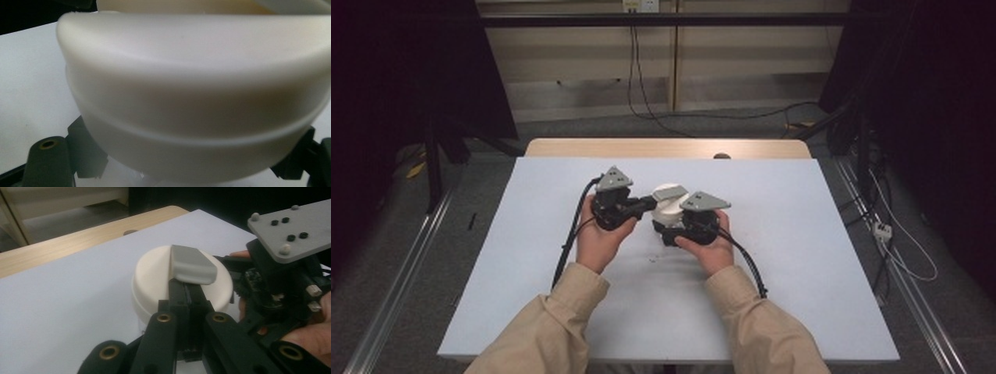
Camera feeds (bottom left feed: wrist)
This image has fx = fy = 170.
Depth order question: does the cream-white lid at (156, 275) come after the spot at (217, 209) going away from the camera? No.
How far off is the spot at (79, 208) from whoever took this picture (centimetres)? About 183.6 cm.
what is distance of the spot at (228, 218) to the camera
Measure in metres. About 0.567 m.
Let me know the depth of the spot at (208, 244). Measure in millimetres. About 391 mm.
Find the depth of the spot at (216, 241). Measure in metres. About 0.404 m.
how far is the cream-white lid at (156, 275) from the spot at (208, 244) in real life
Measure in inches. About 12.2 in.
